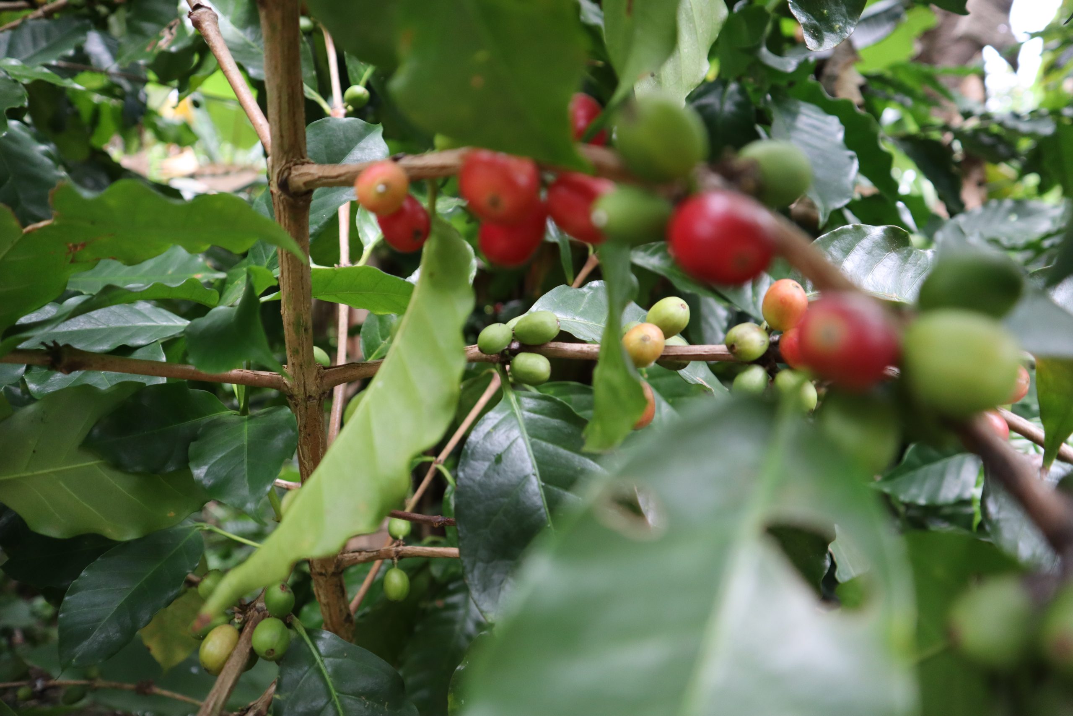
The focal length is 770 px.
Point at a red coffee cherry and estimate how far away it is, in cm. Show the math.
Pixel: (721, 237)
Edges: (667, 227), (774, 246)
Span in pixels = √((774 - 667)² + (246 - 227)²) = 109 px
Actual span ≈ 1.7 cm
Distance = focal length · actual span / span in pixels = 770 · 1.7 / 109 = 12.0 cm
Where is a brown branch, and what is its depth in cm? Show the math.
Pixel: (396, 554)
Edges: (339, 557), (457, 550)
Span in pixels = √((457 - 339)² + (557 - 550)²) = 118 px
Actual span ≈ 4.6 cm
Distance = focal length · actual span / span in pixels = 770 · 4.6 / 118 = 30.0 cm
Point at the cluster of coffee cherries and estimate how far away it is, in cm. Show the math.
Pixel: (229, 632)
Edges: (198, 649), (293, 607)
Span in pixels = √((293 - 198)² + (649 - 607)²) = 104 px
Actual span ≈ 3.6 cm
Distance = focal length · actual span / span in pixels = 770 · 3.6 / 104 = 26.7 cm
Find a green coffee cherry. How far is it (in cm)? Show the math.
Pixel: (972, 282)
Edges: (921, 285), (1024, 280)
Span in pixels = √((1024 - 921)² + (285 - 280)²) = 103 px
Actual span ≈ 1.7 cm
Distance = focal length · actual span / span in pixels = 770 · 1.7 / 103 = 12.7 cm
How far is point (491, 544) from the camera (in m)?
0.22
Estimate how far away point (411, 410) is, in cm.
15.9
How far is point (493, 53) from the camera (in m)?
0.13
